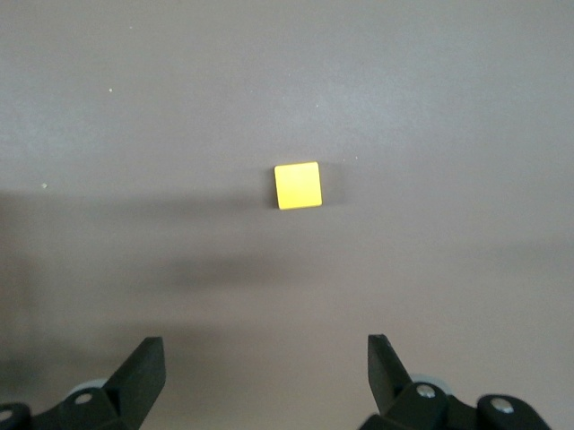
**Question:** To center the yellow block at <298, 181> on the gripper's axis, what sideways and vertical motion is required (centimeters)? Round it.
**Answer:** Right 2 centimeters, up 7 centimeters.

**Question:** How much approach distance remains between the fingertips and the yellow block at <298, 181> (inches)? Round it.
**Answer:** 9 inches.

